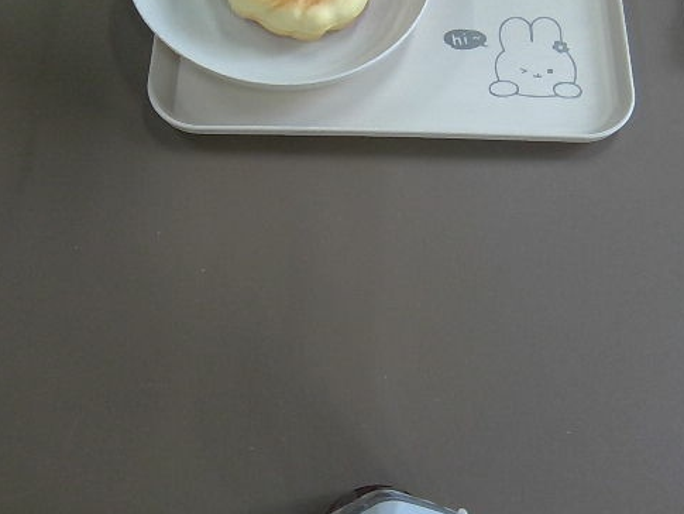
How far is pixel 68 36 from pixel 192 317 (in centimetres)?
21.6

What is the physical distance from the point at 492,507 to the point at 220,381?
161mm

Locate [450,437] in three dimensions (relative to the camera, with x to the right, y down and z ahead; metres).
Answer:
(0.059, 0.098, 0.355)

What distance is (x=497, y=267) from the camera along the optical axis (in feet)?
1.267

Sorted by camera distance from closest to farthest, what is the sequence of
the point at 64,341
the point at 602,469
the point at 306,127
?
the point at 602,469
the point at 64,341
the point at 306,127

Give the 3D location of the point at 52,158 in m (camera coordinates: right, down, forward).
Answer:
(-0.180, -0.061, 0.412)

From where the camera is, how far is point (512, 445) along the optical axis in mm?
353

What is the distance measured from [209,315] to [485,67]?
0.780 ft

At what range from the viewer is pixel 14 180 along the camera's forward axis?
40.8cm

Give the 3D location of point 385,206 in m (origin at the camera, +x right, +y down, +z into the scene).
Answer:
(0.027, -0.031, 0.399)

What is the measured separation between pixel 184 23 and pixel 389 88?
0.458ft

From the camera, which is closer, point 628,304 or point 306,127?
point 628,304

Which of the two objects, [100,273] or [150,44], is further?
[150,44]

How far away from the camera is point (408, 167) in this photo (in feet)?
1.338

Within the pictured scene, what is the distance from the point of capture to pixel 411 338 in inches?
14.68

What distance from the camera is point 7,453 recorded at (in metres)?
0.355

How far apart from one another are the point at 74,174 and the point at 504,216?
0.265 meters

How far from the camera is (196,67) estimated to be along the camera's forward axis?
42.9cm

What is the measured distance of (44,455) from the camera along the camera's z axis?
354 millimetres

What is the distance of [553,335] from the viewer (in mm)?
372

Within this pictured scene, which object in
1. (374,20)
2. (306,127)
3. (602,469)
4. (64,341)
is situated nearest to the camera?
(602,469)

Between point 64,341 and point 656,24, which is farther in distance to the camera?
point 656,24

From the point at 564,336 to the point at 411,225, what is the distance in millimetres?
110
